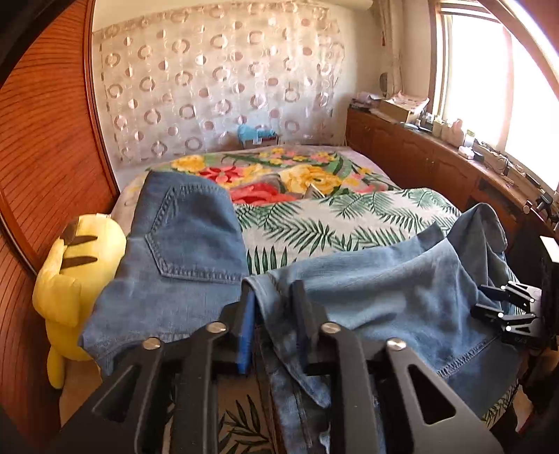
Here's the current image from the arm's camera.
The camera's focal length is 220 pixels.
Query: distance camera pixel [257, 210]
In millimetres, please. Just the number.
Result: 351
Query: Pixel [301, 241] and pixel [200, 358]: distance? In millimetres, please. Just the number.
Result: 249
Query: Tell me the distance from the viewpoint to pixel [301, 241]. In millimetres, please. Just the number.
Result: 300
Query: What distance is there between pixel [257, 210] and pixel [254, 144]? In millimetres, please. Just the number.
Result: 1522
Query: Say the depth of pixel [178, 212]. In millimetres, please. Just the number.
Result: 259
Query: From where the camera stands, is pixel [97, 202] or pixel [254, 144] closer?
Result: pixel [97, 202]
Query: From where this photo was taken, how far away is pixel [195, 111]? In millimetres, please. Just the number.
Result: 1526
